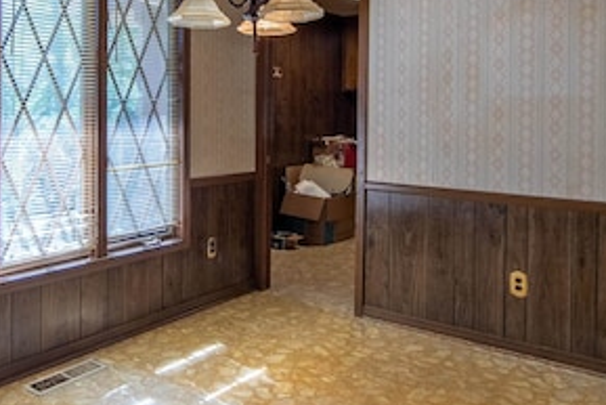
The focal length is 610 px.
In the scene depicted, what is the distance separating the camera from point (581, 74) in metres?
3.39

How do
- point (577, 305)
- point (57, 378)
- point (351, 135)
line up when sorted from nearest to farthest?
point (57, 378)
point (577, 305)
point (351, 135)

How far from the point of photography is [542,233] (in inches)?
142

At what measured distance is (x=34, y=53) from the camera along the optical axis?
2853 millimetres

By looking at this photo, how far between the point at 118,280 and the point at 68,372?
0.59 metres

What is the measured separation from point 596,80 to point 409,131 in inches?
41.1

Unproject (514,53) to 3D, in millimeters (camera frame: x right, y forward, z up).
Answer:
(1173, 3552, 858)

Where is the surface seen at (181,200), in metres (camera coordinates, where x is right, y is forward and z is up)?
(-0.80, 3.91, 0.02)

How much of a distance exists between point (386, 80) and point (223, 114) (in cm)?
111

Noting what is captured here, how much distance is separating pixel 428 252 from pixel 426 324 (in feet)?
1.42

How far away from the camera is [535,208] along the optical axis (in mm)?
3611

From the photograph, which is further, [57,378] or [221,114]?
[221,114]

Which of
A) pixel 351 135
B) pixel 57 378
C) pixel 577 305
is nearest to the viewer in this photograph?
pixel 57 378

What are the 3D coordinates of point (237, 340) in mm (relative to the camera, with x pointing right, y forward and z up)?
(-395, 3644, -774)

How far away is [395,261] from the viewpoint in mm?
4088

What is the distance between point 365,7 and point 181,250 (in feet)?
6.54

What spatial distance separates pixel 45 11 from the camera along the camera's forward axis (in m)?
2.88

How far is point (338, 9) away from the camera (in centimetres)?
656

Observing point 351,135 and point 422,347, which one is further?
point 351,135

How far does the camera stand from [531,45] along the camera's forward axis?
350 cm

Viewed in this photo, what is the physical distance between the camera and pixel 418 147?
3.92m

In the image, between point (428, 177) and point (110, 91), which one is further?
point (428, 177)

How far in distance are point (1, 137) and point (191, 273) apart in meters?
1.65
